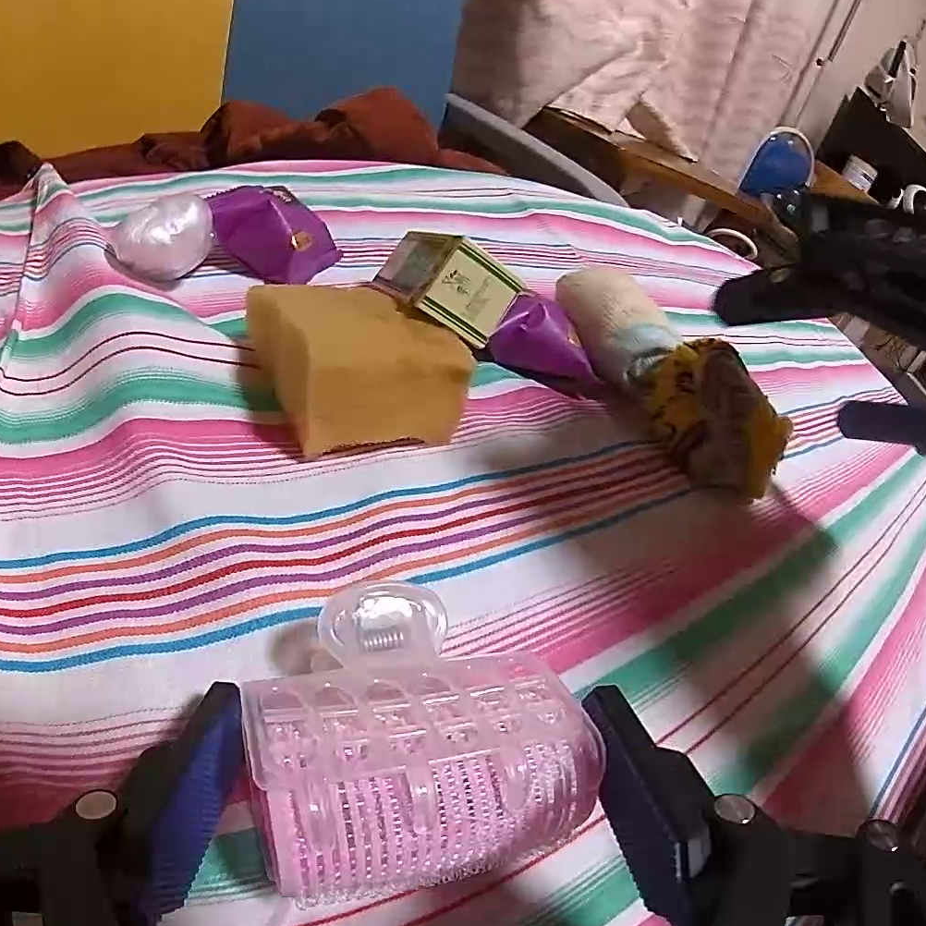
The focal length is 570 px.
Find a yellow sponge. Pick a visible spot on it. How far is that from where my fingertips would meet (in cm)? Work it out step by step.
Where the fingertips would meet: pixel (412, 686), depth ≈ 13.1 cm
Yellow sponge: pixel (361, 370), depth ≈ 15.8 cm
Ahead = object depth − fingertip depth = 15.8 − 13.1 = 2.7 cm
Right of the fingertips ≈ -1.5 cm
Down from the fingertips ≈ -8.3 cm
Straight-line distance = √(ahead² + right² + down²) = √(2.7² + (-1.5)² + (-8.3)²) = 8.9 cm
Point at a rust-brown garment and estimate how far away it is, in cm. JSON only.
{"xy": [377, 124], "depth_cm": 36.6}
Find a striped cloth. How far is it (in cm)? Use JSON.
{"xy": [48, 512], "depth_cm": 13.4}
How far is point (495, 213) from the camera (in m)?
0.356
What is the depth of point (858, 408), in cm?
19.9
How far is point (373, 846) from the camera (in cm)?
8.6
